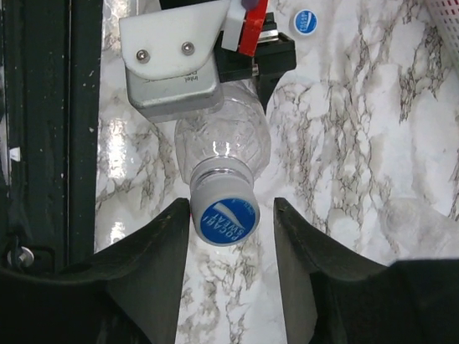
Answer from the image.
To make the bottle at [223, 146]'s bounding box enclose the marble as well, do you extend it on the right or left side?
right
If you cut the photo vertically between the cap at [224, 209] and the marble, would the marble be on the left-hand piece?
no
When a scanner sweeps this picture from top to bottom, does it reach the marble earlier than the cap at [224, 209]?
yes
In a top-to-bottom list of what's in the photo, would the cap at [224, 209] be placed after the marble?
yes
Suppose the bottle at [223, 146] and the marble were aligned directly in front of the lens, one behind the other. Which would be hidden, the marble or the bottle at [223, 146]?
the marble
